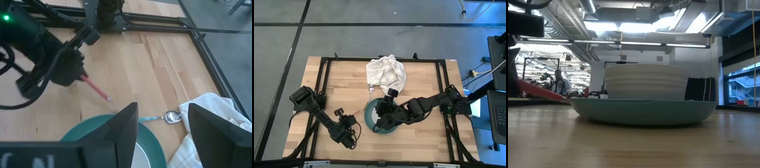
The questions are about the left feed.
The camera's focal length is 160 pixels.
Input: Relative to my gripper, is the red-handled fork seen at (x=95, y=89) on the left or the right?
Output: left
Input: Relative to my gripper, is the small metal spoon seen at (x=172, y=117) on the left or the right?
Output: right
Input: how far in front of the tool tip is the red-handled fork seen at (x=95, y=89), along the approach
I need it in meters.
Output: 0.255
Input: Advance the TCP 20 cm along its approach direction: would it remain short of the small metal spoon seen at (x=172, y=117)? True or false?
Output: True
